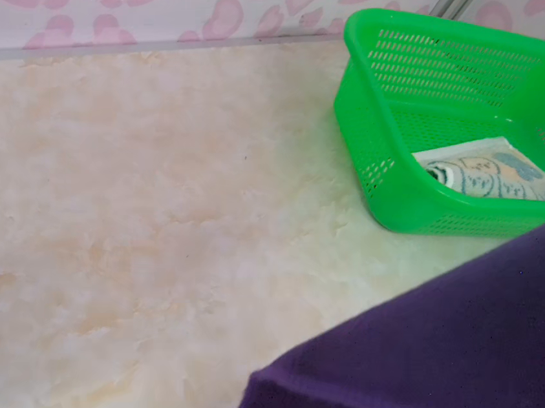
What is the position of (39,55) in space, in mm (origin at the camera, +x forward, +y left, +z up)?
(453, 257, 154)

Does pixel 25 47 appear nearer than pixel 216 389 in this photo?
No

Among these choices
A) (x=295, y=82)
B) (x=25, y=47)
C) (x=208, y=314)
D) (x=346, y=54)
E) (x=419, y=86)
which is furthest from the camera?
(x=346, y=54)

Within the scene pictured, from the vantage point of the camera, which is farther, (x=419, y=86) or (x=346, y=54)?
(x=346, y=54)

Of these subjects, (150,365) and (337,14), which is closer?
(150,365)

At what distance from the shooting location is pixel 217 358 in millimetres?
344

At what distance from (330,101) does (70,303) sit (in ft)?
1.361

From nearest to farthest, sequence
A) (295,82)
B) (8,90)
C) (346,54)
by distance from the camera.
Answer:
1. (8,90)
2. (295,82)
3. (346,54)

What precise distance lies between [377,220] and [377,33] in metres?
0.212

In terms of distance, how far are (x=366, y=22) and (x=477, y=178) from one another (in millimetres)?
210

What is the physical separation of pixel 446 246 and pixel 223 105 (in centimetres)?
29.1

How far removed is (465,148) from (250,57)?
0.971ft

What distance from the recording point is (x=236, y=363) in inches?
13.70

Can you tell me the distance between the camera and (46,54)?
462mm

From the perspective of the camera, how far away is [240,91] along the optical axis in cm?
54.6

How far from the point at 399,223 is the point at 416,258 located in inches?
1.71

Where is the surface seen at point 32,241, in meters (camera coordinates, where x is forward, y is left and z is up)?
(0.331, 0.201, -0.029)

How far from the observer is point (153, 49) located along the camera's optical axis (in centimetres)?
53.1

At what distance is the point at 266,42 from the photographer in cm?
64.8

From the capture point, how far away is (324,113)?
23.03 inches

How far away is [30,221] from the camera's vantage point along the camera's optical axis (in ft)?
1.116

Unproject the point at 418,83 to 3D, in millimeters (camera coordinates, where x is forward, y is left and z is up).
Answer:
(638, -180, 142)

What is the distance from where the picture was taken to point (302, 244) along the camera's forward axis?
44.9cm
